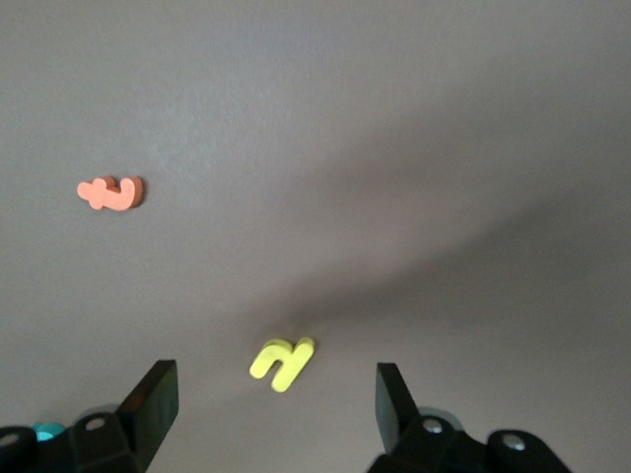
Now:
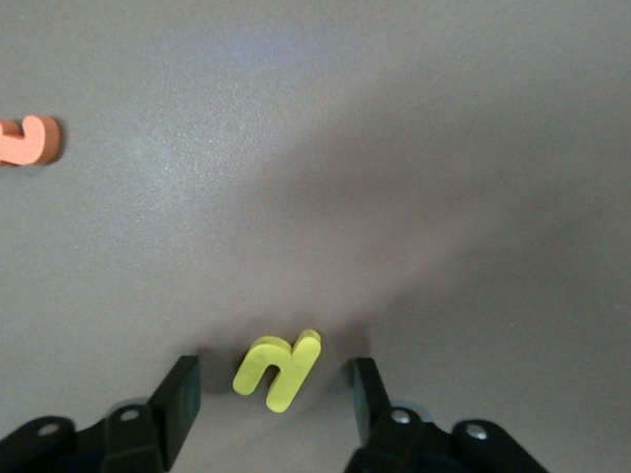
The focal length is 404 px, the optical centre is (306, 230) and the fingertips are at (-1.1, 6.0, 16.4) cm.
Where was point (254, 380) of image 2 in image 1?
[264, 369]
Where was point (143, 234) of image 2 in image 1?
[193, 249]
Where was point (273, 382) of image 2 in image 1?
[278, 371]
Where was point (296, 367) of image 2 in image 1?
[295, 362]
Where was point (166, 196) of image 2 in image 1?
[214, 218]
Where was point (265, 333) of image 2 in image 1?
[275, 336]
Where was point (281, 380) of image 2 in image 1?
[283, 370]
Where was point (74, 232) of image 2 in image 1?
[147, 255]
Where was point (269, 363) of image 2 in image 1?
[276, 358]
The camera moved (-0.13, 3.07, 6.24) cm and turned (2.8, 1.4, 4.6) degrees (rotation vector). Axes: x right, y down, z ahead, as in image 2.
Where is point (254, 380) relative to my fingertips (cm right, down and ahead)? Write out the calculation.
Match in image 1: (264, 369)
Lens distortion: small
Corrected for the turn = (264, 369) rotated by (-2.8, -1.4, -4.6) degrees = (265, 395)
Shift in y = 395 − 380 = 15 px
Pixels from centre = 395 − 230 = 165 px
Depth = (focal length × move down − pixels from centre × move ahead) / shift = (404 × 3.07 − 165 × 6.24) / 15 = (1240.28 − 1029.6) / 15 = 210.68 / 15 = 14.0 cm
Right of the camera = (x − centre x) × depth / focal length = (254 − 306) × 14.0 / 404 = -1.8 cm
Down from the camera = (y − centre y) × depth / focal length = (380 − 230) × 14.0 / 404 = 5.2 cm
From the fingertips = (right, down, depth) − fingertips = (-1.8, 5.2, 14.0) − (-1.1, 6.0, 16.4) = (-0.7, -0.8, -2.4) cm
Would closing now pinch that exact spot? yes
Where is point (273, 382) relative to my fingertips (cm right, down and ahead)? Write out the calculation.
Match in image 1: (278, 371)
Lens distortion: small
Corrected for the turn = (278, 371) rotated by (-2.8, -1.4, -4.6) degrees = (280, 396)
Shift in y = 396 − 382 = 14 px
Pixels from centre = 396 − 230 = 166 px
Depth = (focal length × move down − pixels from centre × move ahead) / shift = (404 × 3.07 − 166 × 6.24) / 14 = (1240.28 − 1035.84) / 14 = 204.44 / 14 = 14.6 cm
Right of the camera = (x − centre x) × depth / focal length = (273 − 306) × 14.6 / 404 = -1.2 cm
Down from the camera = (y − centre y) × depth / focal length = (382 − 230) × 14.6 / 404 = 5.5 cm
From the fingertips = (right, down, depth) − fingertips = (-1.2, 5.5, 14.6) − (-1.1, 6.0, 16.4) = (-0.1, -0.5, -1.8) cm
Would closing now pinch that exact spot? yes
